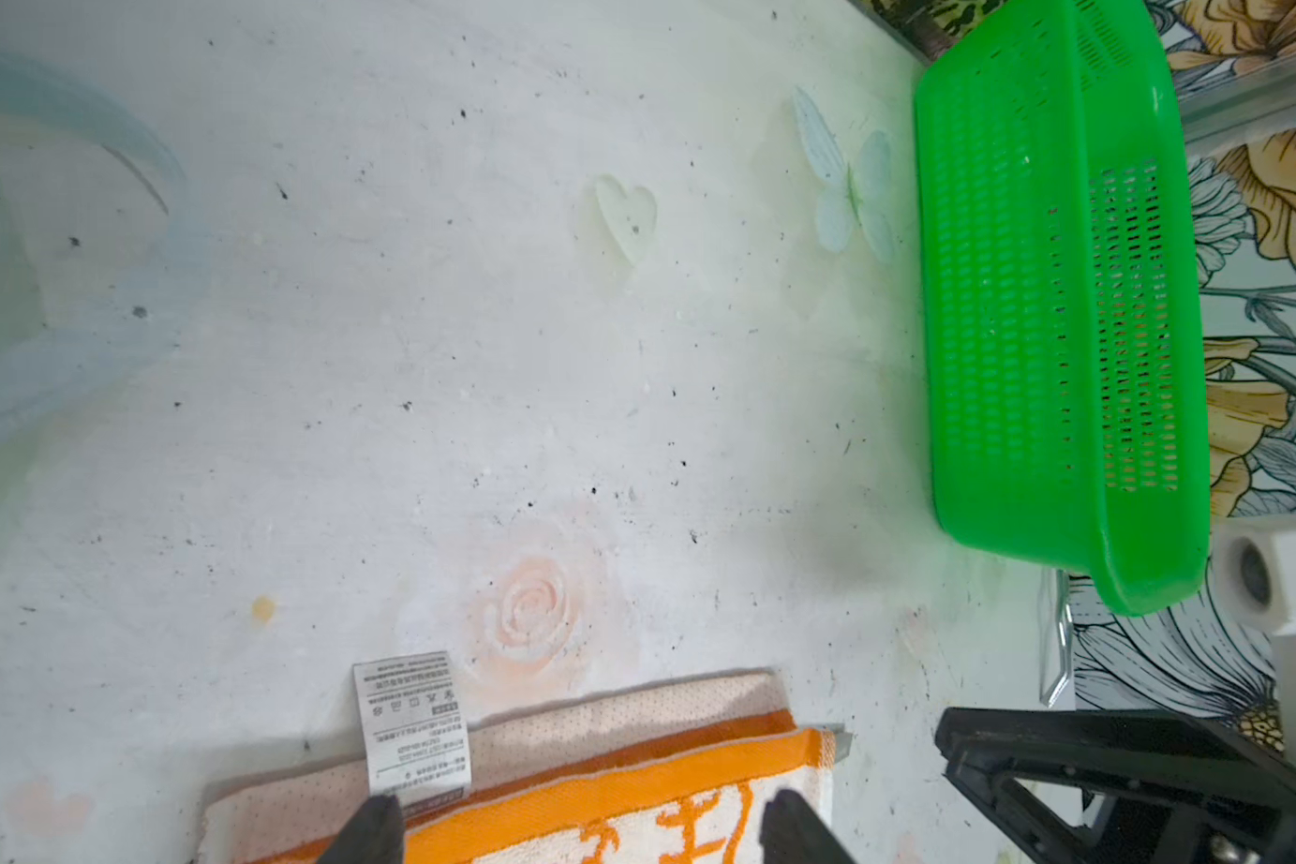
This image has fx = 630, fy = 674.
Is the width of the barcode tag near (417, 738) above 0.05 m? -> Nope
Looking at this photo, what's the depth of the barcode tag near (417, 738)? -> 7.6 in
